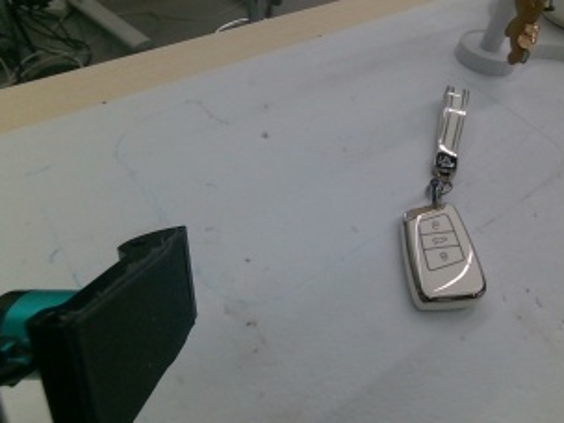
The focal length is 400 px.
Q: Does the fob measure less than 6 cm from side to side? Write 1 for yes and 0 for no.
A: 1
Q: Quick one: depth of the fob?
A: Around 21.8 cm.
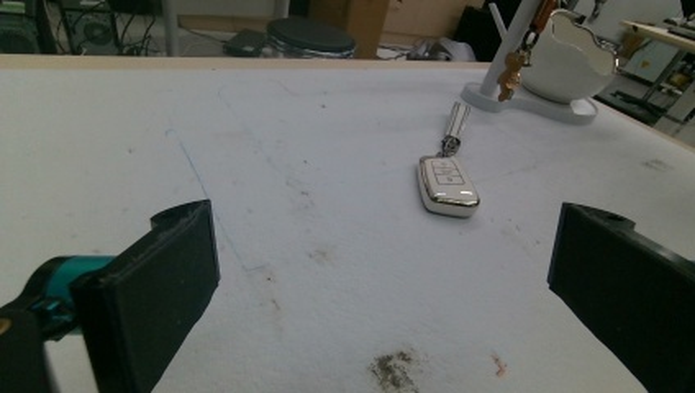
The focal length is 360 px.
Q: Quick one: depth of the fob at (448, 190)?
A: Around 26.1 cm.
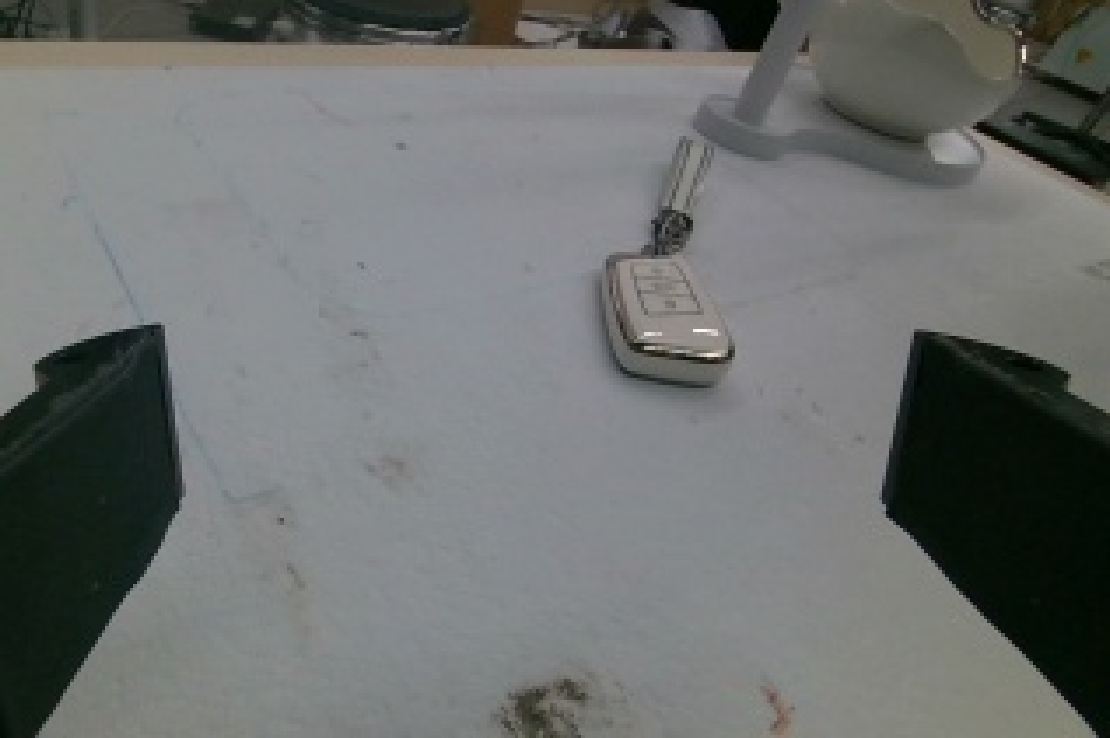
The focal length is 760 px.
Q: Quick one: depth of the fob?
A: Around 25.9 cm.
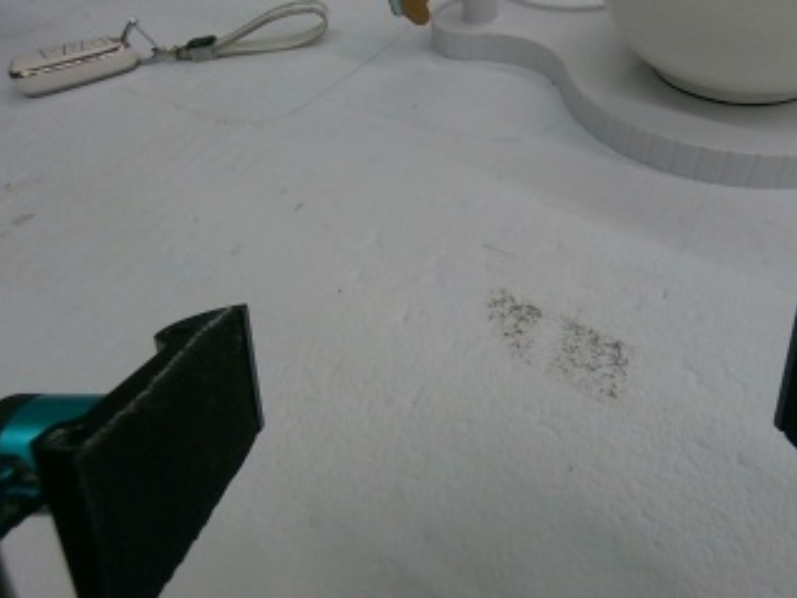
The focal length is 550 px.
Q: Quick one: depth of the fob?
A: Around 31.8 cm.
